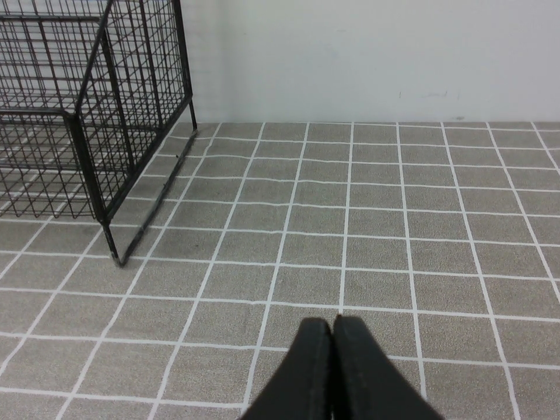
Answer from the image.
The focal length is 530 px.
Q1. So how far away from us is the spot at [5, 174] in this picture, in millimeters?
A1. 545 mm.

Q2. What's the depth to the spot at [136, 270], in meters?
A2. 0.415 m.

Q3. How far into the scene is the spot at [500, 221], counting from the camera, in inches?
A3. 17.7 in.

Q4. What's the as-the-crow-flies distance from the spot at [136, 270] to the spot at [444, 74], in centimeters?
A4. 39.9 cm.

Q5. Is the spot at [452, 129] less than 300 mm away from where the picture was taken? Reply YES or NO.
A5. NO.

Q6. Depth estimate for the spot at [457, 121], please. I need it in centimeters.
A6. 62.0 cm.

